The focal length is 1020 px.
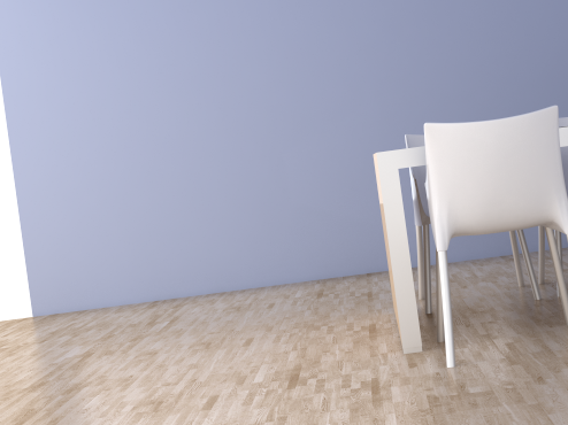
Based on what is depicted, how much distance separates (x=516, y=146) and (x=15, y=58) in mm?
4054

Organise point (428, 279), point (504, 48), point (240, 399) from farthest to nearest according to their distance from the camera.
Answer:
point (504, 48) > point (428, 279) > point (240, 399)

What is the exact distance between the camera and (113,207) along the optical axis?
642cm

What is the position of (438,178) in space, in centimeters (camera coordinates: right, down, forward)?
(51, -11, 335)

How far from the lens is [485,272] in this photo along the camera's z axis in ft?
18.2

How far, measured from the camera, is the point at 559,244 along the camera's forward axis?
14.4 feet

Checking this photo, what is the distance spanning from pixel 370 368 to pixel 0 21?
4001 mm

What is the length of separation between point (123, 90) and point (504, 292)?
284cm

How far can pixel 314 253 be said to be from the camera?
20.8 feet

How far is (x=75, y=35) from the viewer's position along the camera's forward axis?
638 cm

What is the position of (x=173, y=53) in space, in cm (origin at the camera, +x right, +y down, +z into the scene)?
(-69, -99, 634)

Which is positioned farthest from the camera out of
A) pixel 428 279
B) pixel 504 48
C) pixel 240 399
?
pixel 504 48

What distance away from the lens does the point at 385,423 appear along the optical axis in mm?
2713

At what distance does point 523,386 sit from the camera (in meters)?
2.89

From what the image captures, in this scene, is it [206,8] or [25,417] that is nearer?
[25,417]

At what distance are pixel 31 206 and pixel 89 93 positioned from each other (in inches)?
31.3

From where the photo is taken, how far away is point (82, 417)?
10.9 feet

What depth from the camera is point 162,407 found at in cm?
330

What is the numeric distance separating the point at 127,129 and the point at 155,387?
302 cm

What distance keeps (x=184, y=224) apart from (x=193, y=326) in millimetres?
1443

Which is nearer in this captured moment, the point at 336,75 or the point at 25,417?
the point at 25,417

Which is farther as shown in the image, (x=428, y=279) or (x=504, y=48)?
(x=504, y=48)

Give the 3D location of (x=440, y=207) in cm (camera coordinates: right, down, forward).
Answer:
(52, -2, 337)
